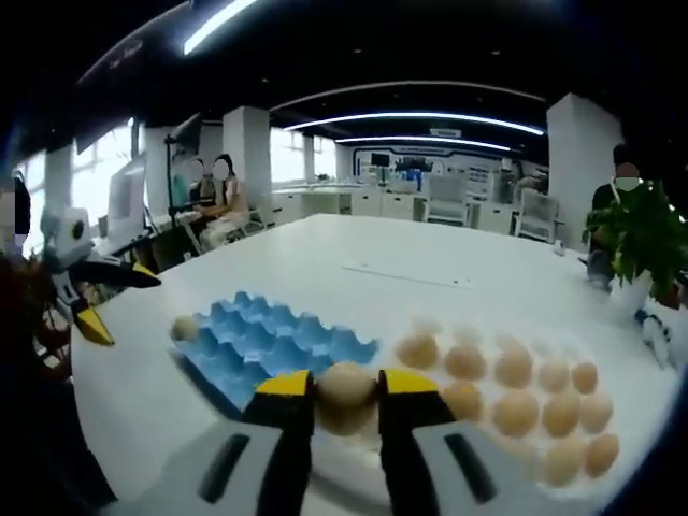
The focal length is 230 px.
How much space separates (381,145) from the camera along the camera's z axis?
6.06 metres

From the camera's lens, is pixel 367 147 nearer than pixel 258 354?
No

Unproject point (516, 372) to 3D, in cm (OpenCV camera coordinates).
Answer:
(15.6, 9.8, 14.7)

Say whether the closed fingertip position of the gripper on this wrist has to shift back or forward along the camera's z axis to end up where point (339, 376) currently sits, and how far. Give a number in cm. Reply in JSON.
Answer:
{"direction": "back", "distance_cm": 2.4}

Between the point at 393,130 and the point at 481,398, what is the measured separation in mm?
6826

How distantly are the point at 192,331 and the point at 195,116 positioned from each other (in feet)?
5.85

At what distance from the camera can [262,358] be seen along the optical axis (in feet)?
0.66

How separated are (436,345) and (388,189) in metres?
2.77

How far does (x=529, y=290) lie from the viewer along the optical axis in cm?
36.5

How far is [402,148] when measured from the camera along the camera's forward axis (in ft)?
19.81

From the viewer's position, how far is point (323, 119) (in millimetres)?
4590

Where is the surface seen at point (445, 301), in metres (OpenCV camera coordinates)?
(0.168, 0.061, 0.355)

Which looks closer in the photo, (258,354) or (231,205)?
(258,354)

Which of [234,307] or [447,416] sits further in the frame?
[234,307]

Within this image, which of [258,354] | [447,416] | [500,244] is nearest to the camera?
[447,416]

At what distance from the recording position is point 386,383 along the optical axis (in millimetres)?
95

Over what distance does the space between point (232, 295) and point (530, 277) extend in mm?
669

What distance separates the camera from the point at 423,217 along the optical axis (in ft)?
8.52

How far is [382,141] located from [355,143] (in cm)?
81.3

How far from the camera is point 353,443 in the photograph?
12.3cm

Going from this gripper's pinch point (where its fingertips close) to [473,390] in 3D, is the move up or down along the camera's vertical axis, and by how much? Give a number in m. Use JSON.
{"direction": "down", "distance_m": 0.043}

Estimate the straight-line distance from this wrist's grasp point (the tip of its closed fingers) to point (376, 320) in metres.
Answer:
0.19

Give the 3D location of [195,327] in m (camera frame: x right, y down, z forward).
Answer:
(-0.185, 0.075, 0.222)

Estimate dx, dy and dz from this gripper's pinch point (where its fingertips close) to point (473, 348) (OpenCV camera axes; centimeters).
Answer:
(10.8, 2.3, 5.1)

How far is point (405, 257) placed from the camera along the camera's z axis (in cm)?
55.1

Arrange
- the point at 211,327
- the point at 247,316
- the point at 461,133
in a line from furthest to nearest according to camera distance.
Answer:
the point at 461,133, the point at 247,316, the point at 211,327

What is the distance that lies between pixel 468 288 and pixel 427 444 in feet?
1.33
